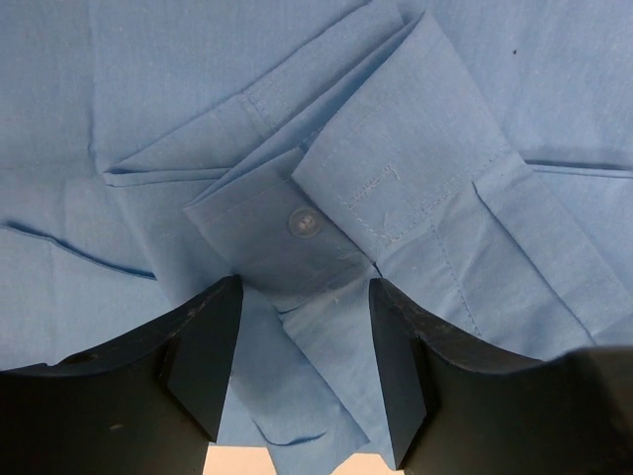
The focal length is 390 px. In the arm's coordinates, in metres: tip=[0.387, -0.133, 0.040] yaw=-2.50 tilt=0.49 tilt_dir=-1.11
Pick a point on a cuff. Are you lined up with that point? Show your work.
Cuff: at (297, 218)
Where the gripper would land: (303, 278)
Offset right in the image ≈ -0.001 m
Offset up in the image ≈ 0.025 m
Image right, in the arm's axes = (cos(yaw), sin(yaw)) = (cos(-2.50), sin(-2.50)) = (-0.801, -0.598)
Image up, in the arm's axes = (-sin(yaw), cos(yaw)) = (0.598, -0.801)
Move = offset right * image right + offset up * image up = -0.001 * (-0.801, -0.598) + 0.025 * (0.598, -0.801) = (0.016, -0.019) m
New position = tip + move = (0.387, -0.133) + (0.016, -0.019) = (0.403, -0.152) m
Distance to move = sqrt(0.016^2 + (-0.019)^2) = 0.025 m
Lined up (within 0.02 m)? 0.025 >= 0.02, so no
